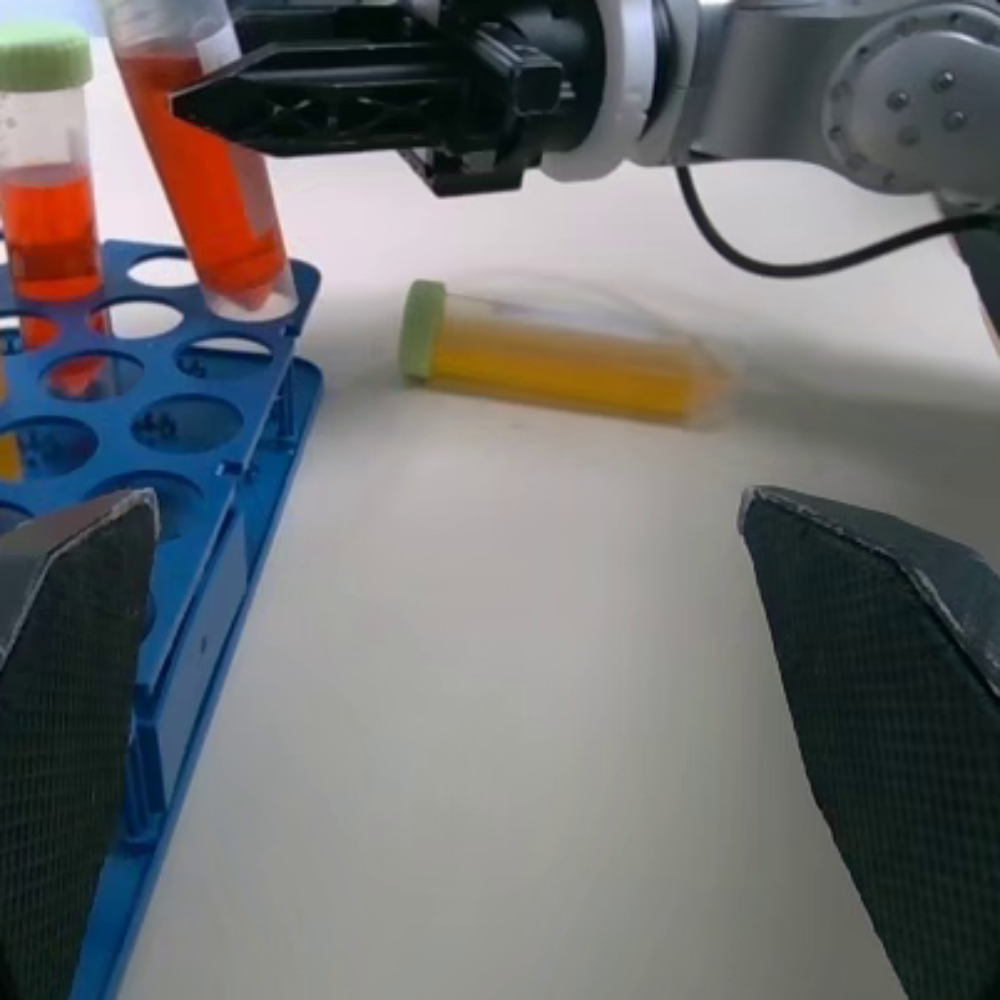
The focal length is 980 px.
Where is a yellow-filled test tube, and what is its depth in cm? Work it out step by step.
Pixel: (608, 361)
Edges: (400, 328), (724, 385)
Span in pixels = sqrt((724 - 400)**2 + (385 - 328)**2) = 329 px
Actual span ~ 12.3 cm
Depth = focal length * actual span / span in pixels = 980 * 12.3 / 329 = 36.6 cm
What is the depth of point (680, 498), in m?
0.306
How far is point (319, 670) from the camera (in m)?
0.246
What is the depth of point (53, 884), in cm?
7.1
